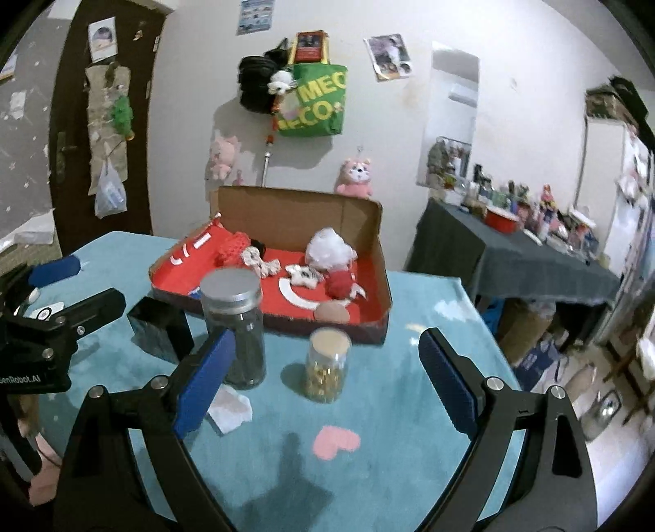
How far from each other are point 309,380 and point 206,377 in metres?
0.175

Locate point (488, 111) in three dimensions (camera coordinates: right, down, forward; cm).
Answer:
(91.9, -84.1, 102.2)

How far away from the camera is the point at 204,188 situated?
139.5 centimetres

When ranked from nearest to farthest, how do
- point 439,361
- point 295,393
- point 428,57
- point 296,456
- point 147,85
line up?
point 439,361 < point 296,456 < point 295,393 < point 428,57 < point 147,85

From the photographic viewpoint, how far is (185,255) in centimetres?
41.7

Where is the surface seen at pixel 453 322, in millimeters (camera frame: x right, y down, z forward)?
(220, 106, 386)

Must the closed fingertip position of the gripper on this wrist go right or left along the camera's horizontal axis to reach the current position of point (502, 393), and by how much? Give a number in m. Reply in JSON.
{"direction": "right", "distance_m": 0.056}

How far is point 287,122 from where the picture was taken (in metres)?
1.038

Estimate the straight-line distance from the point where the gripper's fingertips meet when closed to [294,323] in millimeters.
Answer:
189

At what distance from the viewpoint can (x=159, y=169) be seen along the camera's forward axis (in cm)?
135.2

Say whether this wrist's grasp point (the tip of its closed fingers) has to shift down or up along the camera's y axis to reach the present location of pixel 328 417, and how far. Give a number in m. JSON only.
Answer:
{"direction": "down", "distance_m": 0.125}

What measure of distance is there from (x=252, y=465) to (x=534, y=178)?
1832 mm

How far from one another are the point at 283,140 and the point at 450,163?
91.5 cm

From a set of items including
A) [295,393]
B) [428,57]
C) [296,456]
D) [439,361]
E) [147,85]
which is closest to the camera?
[439,361]

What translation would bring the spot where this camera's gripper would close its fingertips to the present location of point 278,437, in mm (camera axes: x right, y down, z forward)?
(-46, 134, 68)

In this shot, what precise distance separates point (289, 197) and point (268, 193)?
46 mm

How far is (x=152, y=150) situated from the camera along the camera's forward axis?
1.295m

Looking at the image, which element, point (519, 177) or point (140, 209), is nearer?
point (519, 177)

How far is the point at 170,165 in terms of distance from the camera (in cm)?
134.0

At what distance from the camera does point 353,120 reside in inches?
45.75

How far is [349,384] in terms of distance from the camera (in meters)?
0.267

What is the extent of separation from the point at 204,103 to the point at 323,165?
0.826 m

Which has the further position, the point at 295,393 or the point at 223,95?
the point at 223,95

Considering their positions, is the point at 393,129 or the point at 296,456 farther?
the point at 393,129

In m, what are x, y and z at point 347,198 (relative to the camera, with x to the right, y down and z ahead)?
(0.045, -0.125, 0.495)

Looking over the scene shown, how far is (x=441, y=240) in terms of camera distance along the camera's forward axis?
105.7cm

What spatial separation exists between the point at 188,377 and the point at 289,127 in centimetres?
119.1
